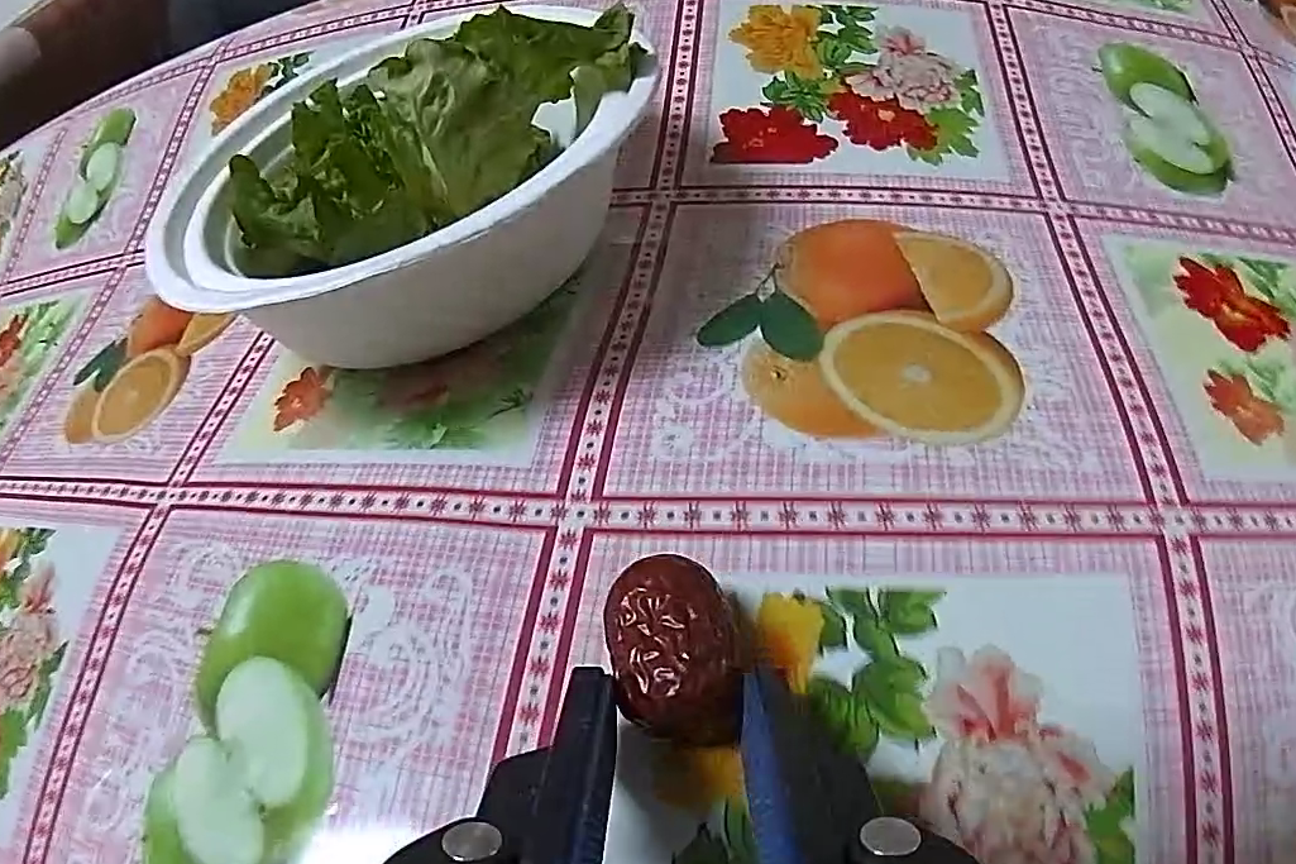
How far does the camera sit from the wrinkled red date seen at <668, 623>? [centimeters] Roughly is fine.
It's 12 cm away.

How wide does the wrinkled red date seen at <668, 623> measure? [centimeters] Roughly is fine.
It's about 2 cm across.

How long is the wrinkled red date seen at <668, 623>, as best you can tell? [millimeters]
32 mm, roughly.

